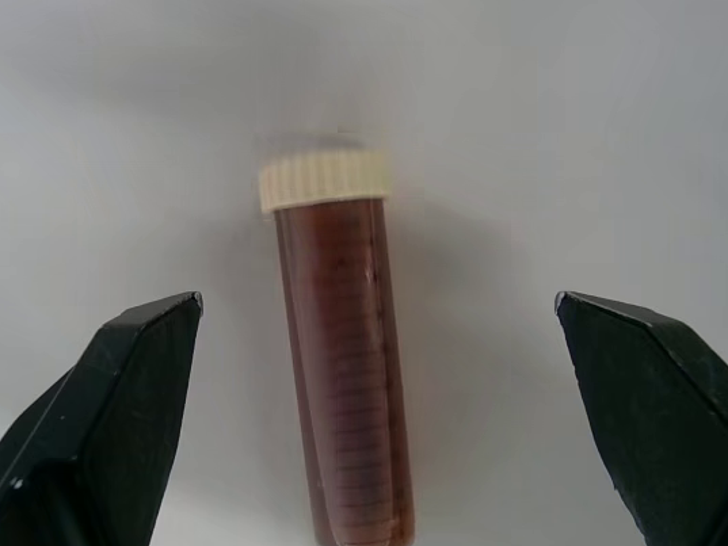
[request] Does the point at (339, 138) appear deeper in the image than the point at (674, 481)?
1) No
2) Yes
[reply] 2) Yes
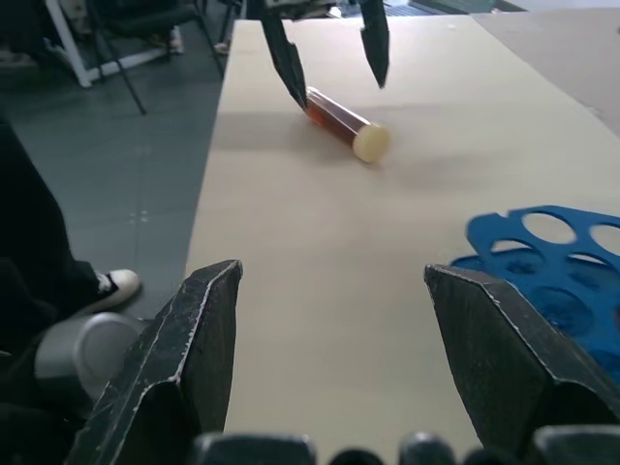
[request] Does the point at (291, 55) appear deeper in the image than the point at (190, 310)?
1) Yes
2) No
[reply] 1) Yes
